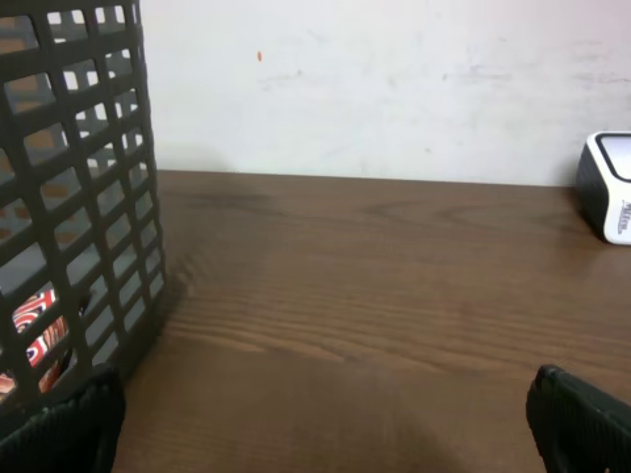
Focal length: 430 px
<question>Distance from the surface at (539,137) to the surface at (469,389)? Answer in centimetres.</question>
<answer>39.0cm</answer>
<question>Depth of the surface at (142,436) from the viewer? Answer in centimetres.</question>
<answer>27.6cm</answer>
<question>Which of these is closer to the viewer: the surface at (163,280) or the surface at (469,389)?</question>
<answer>the surface at (469,389)</answer>
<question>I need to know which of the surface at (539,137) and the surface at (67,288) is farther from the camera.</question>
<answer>the surface at (539,137)</answer>
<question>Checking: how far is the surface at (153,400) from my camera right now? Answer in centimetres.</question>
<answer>30.1cm</answer>
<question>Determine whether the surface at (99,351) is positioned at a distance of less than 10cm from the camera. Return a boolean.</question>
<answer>false</answer>
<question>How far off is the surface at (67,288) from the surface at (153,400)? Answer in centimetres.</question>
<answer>11.8cm</answer>
